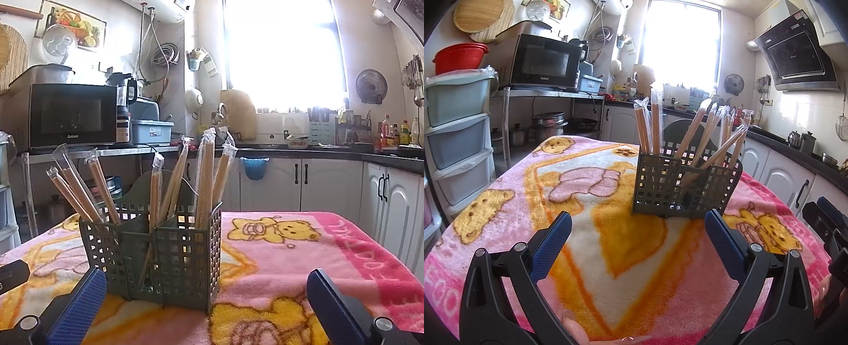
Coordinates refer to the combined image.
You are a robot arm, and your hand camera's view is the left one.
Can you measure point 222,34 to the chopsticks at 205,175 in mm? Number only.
2385
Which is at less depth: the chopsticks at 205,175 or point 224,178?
chopsticks at 205,175
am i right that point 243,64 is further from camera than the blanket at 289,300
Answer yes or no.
yes
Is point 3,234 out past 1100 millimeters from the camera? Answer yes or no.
no
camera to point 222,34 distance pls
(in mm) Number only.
2199
